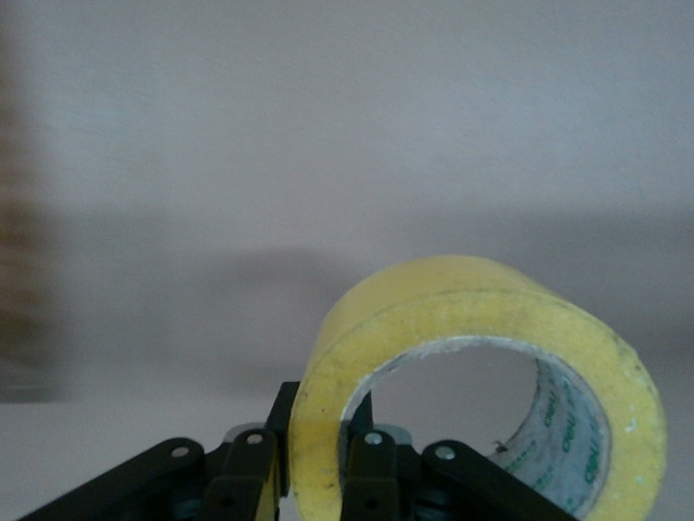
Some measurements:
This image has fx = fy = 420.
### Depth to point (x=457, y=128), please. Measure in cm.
approx. 30.8cm

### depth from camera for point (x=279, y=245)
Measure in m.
approx. 0.315m

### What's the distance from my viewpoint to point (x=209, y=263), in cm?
approx. 31.3cm

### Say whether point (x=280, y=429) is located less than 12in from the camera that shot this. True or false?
true

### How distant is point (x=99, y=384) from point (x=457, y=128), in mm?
approx. 336mm

